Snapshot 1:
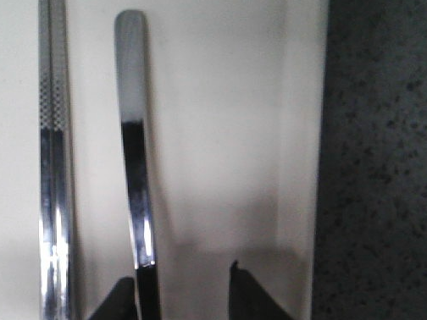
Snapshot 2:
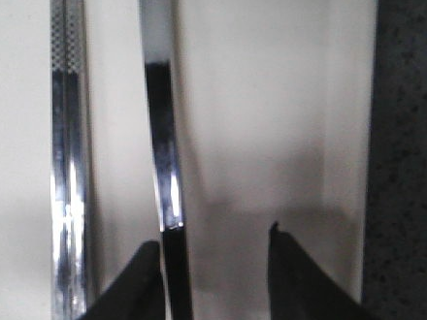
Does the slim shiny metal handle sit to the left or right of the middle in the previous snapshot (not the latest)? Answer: Left.
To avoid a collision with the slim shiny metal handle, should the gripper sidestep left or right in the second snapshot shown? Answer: Right.
